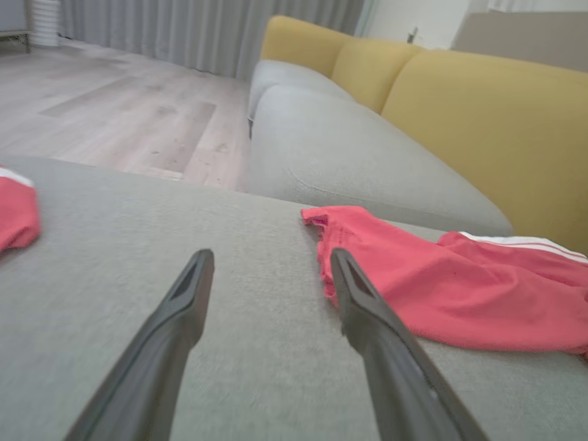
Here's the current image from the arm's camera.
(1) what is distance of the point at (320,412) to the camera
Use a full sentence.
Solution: From where the picture was taken, the point at (320,412) is about 16.6 centimeters away.
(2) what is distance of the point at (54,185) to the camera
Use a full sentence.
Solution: From where the picture was taken, the point at (54,185) is about 28.1 centimeters away.
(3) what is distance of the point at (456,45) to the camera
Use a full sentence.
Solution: From where the picture was taken, the point at (456,45) is about 164.3 centimeters away.
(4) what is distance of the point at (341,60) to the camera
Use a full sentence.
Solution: From where the picture was taken, the point at (341,60) is about 239.3 centimeters away.
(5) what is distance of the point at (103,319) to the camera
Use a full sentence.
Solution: From where the picture was taken, the point at (103,319) is about 17.3 centimeters away.
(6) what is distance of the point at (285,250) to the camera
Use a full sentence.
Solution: From where the picture was taken, the point at (285,250) is about 28.5 centimeters away.
